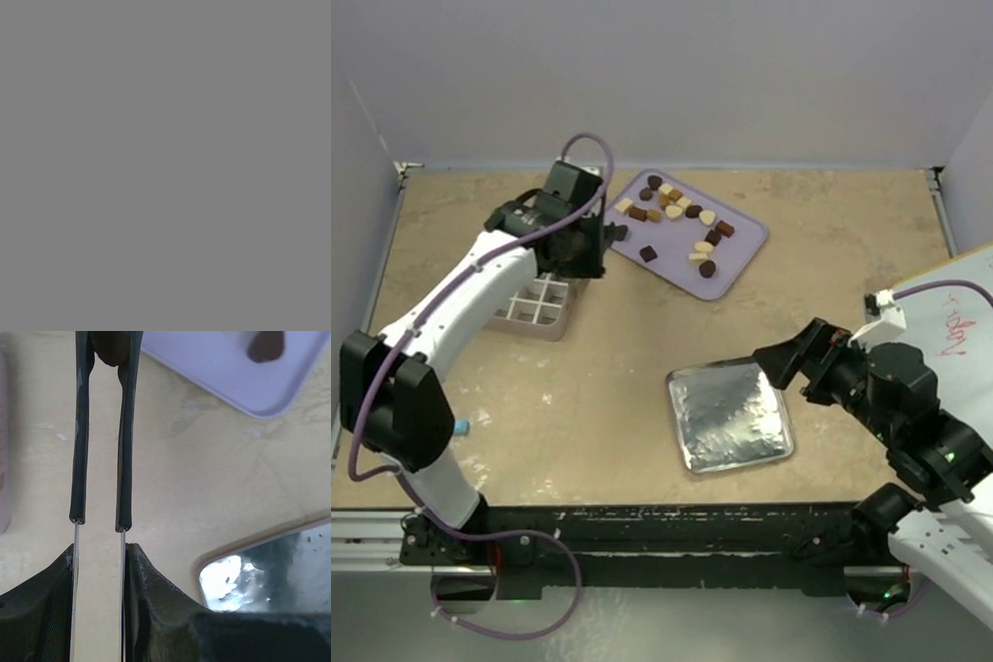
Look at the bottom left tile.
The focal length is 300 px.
State the distance between the gripper fingertips and the tray at 233,372. Give it in cm. 23.2
